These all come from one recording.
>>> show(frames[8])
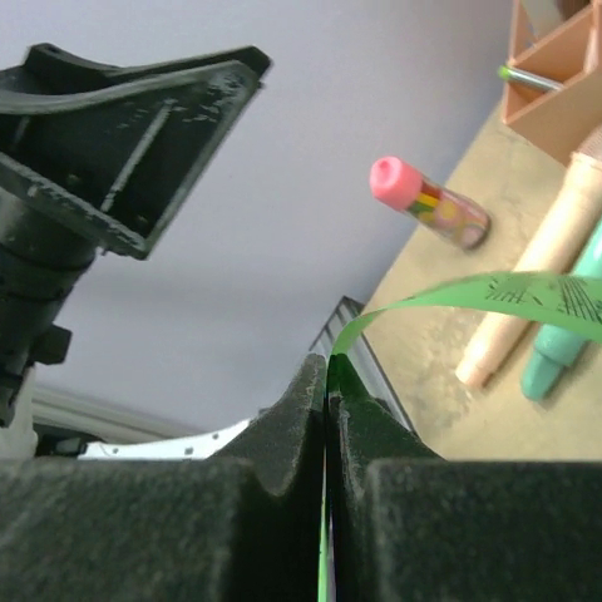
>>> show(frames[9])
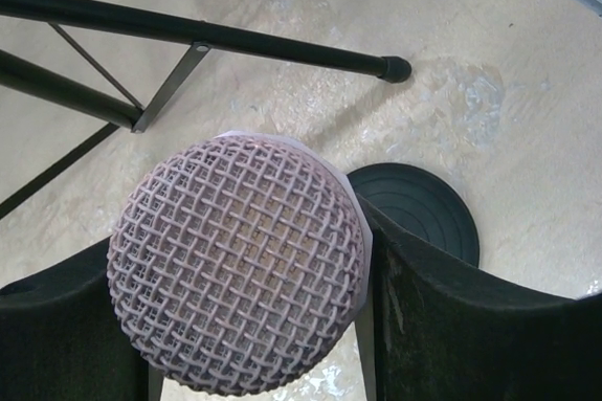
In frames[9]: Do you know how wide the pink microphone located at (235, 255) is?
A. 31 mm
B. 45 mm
B.
